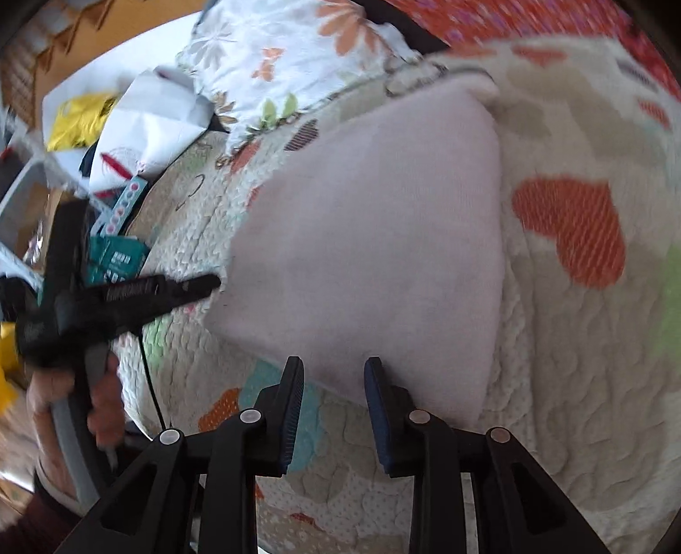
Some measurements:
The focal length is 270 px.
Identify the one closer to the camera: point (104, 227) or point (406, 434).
Point (406, 434).
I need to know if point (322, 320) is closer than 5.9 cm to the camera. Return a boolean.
False
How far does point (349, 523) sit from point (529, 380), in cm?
12.2 cm.
